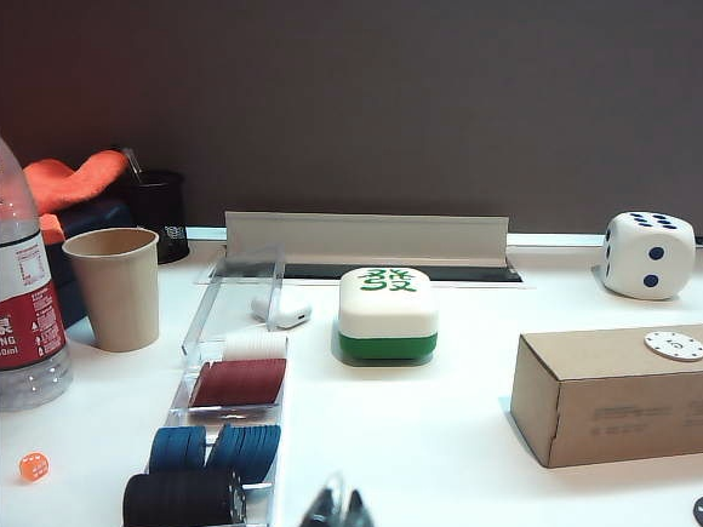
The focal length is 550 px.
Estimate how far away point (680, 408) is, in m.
0.366
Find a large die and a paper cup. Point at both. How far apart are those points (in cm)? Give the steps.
Large die: at (649, 255), depth ≈ 60.3 cm
Paper cup: at (112, 286), depth ≈ 46.0 cm
Offset in the image plane ≈ 51.4 cm
Depth offset = 60.3 - 46.0 = 14.3 cm
Total distance = sqrt(offset in the image plane^2 + depth offset^2) = sqrt(51.4^2 + 14.3^2) = 53.4 cm
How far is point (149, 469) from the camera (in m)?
0.312
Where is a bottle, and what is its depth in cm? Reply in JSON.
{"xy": [22, 304], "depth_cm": 38.0}
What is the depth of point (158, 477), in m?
0.293
